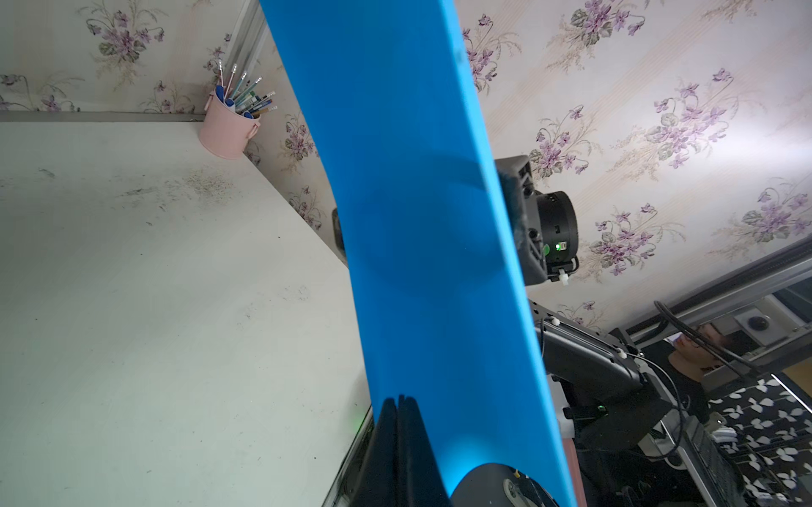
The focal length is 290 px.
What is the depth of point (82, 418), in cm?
31.0
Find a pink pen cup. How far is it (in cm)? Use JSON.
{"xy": [226, 131], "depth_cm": 63.1}
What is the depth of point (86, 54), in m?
0.479
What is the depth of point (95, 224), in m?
0.421
